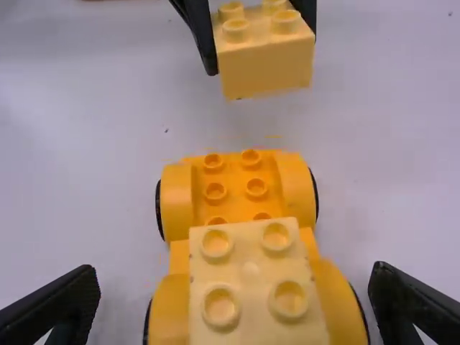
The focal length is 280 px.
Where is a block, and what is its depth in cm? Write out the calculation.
Location: (254, 295)
Edge pixels: (190, 281), (313, 281)
Size in pixels = 313 - 190 = 123 px
Real size ≈ 3.2 cm
Depth = focal length · real size / size in pixels = 280 · 3.2 / 123 = 7.3 cm
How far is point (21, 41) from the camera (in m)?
0.27
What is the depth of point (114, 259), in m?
0.12
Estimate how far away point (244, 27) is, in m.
0.09
